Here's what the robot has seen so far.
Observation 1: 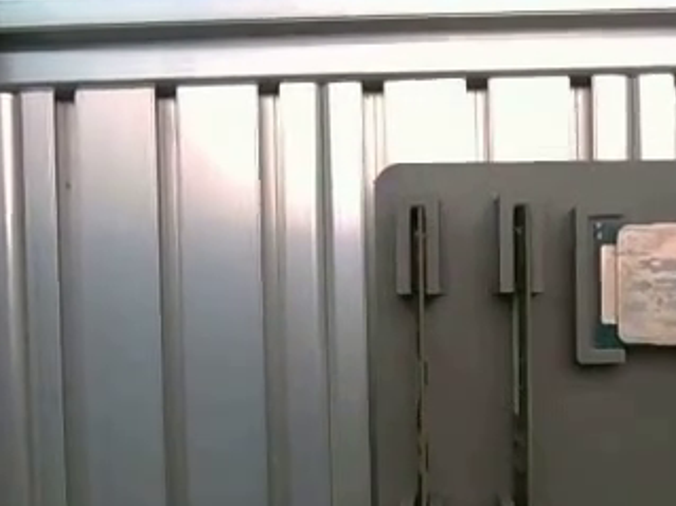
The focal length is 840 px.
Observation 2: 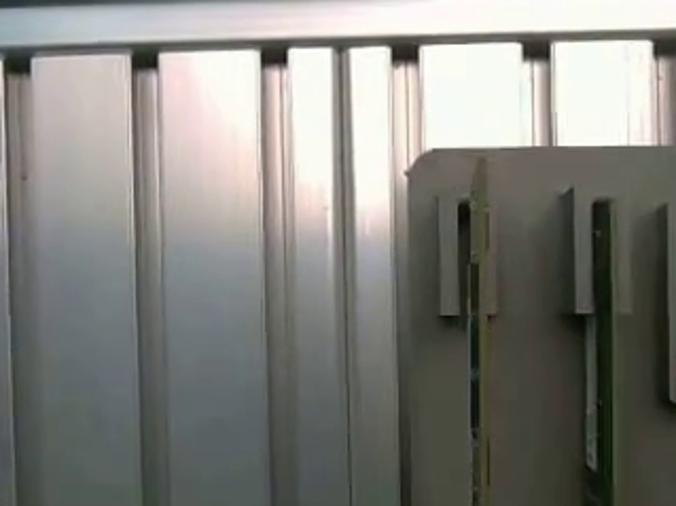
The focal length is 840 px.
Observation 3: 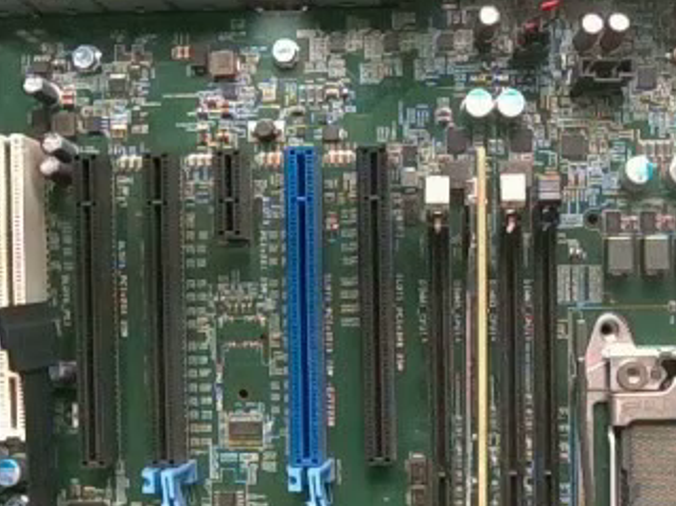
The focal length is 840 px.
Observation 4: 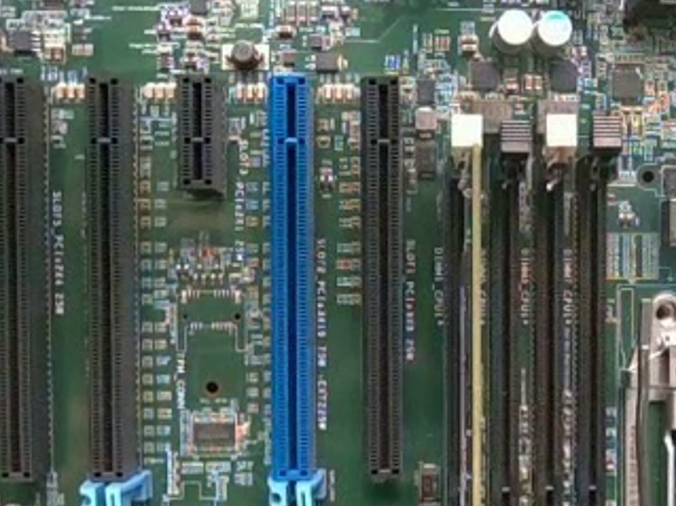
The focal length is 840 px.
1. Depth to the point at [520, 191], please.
0.193 metres
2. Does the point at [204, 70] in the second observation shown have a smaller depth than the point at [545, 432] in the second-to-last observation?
nope
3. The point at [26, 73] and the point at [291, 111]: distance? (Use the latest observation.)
0.064 metres
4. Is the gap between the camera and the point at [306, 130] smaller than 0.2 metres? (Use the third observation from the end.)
nope
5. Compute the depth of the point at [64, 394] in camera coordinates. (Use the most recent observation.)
0.201 metres
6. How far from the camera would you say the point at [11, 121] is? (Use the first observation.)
0.344 metres
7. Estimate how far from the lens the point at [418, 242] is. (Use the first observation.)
0.295 metres
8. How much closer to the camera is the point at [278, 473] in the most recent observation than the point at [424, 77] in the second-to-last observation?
0.058 metres
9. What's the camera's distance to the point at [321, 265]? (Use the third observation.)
0.242 metres
